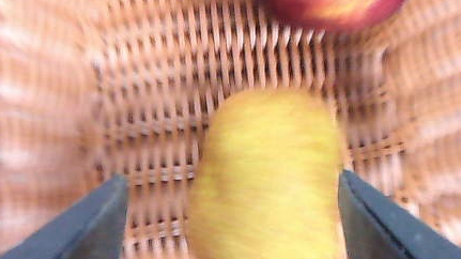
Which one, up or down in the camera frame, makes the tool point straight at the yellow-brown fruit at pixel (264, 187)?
down
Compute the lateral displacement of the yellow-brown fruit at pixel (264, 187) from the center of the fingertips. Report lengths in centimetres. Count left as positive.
-0.9
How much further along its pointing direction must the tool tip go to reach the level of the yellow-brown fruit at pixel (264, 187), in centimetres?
3.3
